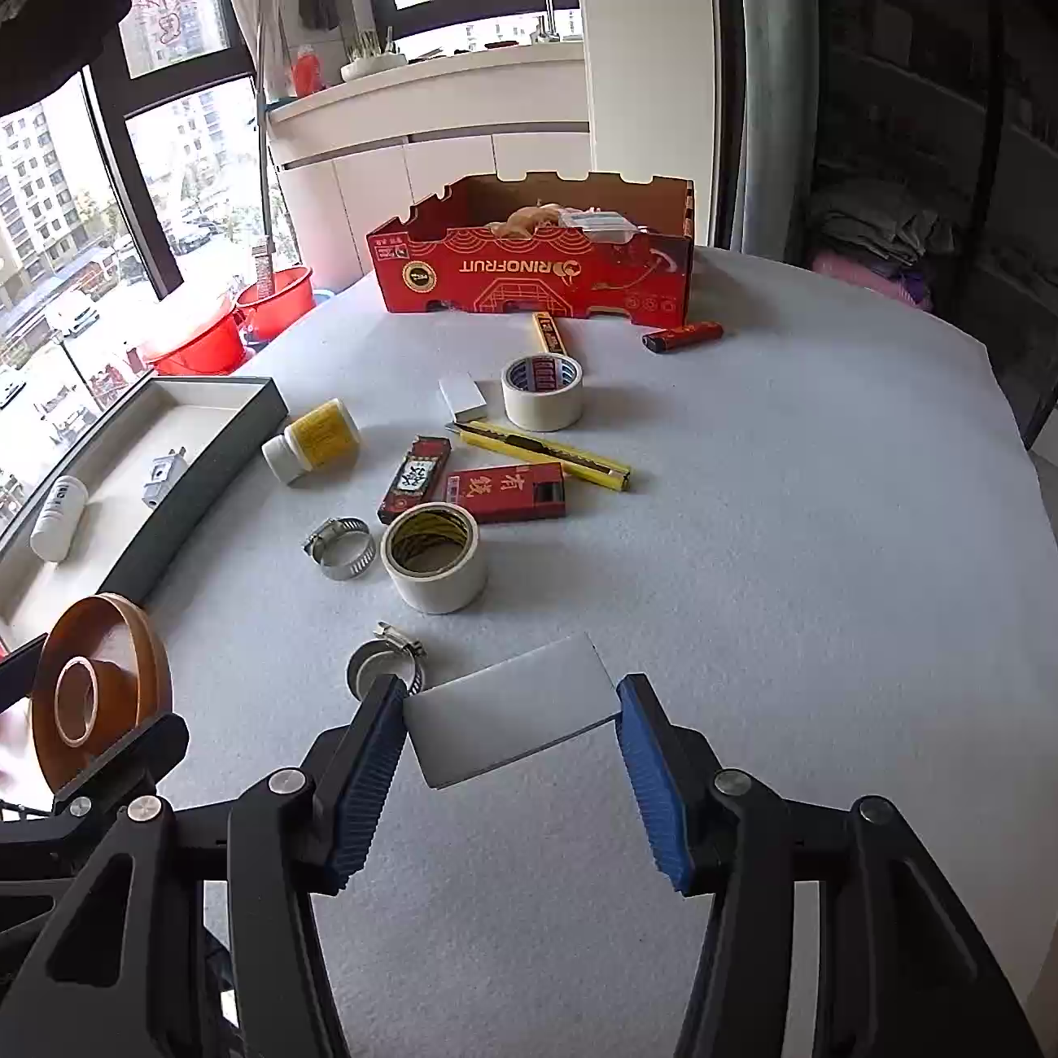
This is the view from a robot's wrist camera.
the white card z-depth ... 11.4 cm
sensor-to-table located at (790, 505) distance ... 26.3 cm
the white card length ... 5.0 cm
